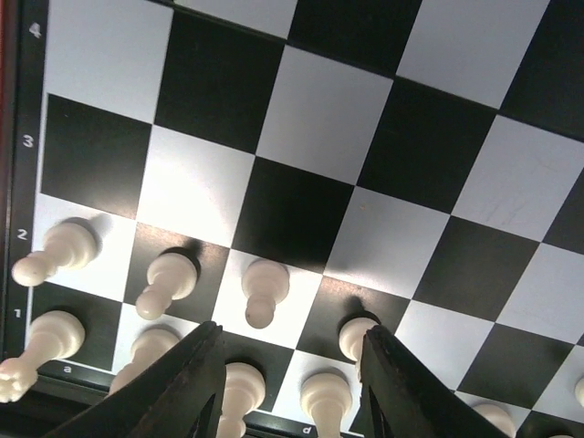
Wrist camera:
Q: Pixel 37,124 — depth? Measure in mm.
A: 106 millimeters
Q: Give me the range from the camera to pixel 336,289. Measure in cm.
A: 12.0 centimeters
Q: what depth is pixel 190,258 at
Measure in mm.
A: 118 millimeters
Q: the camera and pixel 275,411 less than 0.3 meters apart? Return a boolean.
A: true
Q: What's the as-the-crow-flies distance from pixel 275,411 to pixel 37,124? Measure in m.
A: 0.128 meters
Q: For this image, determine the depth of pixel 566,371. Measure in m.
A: 0.129 meters
